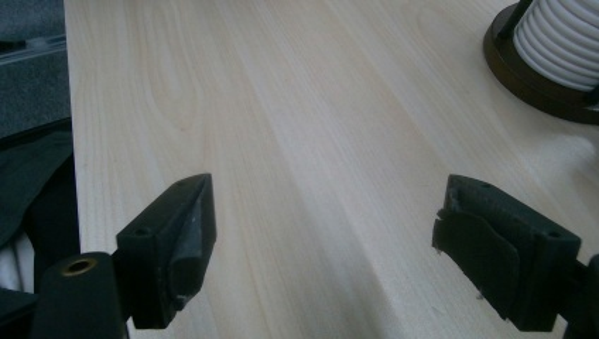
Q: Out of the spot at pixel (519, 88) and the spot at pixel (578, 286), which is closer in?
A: It's the spot at pixel (578, 286).
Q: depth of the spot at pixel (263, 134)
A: Somewhere near 179 millimetres.
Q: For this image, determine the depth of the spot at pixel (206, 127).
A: Roughly 181 millimetres from the viewpoint.
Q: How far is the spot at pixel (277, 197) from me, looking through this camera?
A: The camera is 160 millimetres from the spot at pixel (277, 197).
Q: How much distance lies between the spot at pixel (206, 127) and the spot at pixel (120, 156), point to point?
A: About 50 millimetres, straight-line.
